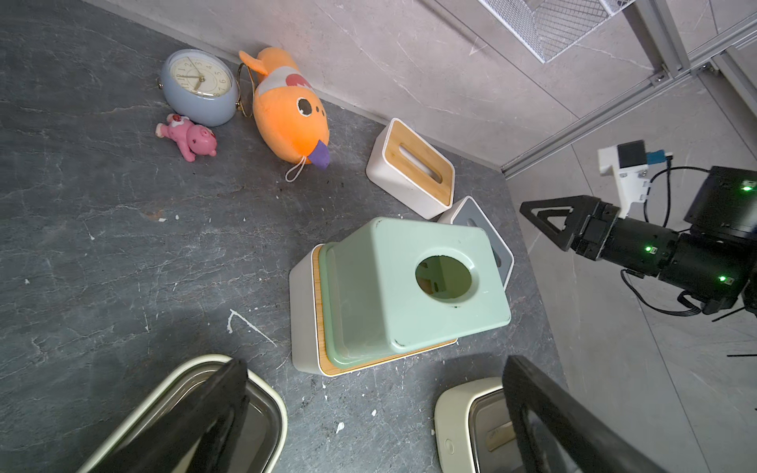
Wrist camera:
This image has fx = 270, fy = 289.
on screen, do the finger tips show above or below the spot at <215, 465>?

Above

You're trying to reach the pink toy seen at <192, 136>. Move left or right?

Left

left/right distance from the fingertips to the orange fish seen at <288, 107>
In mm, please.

Left 116 millimetres

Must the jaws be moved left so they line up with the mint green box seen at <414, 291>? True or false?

False

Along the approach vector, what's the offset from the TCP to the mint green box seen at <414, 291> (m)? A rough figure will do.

0.12 metres

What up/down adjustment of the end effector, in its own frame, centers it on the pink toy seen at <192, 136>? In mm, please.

Up 32 millimetres

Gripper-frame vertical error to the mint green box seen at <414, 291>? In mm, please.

Down 61 millimetres

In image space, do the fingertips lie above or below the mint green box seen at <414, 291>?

Below

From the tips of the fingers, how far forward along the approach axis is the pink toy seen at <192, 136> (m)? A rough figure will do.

0.28 metres

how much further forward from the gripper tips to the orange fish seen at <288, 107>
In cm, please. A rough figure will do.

31 centimetres

